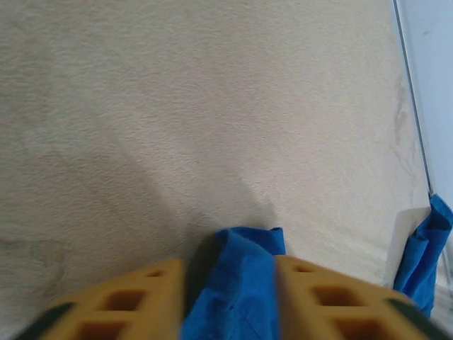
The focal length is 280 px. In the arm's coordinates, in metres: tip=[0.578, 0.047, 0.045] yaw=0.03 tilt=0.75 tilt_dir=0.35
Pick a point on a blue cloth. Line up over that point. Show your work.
Blue cloth: at (236, 307)
Where the gripper would land: (193, 246)
Offset right in the image ≈ 0.007 m
Offset up in the image ≈ -0.020 m
Image right, in the arm's axes = (cos(yaw), sin(yaw)) = (cos(0.03), sin(0.03)) = (1.000, 0.030)
Image up, in the arm's axes = (-sin(yaw), cos(yaw)) = (-0.030, 1.000)
Move = offset right × image right + offset up × image up = 0.007 × (1.000, 0.030) + (-0.020) × (-0.030, 1.000) = (0.008, -0.020) m
Goal = tip + move = (0.578, 0.047) + (0.008, -0.020) = (0.586, 0.027) m
Length of the move = √(0.008² + (-0.020)²) = 0.022 m
Lined up before the move (within 0.02 m)? 0.022 ≥ 0.02, so no
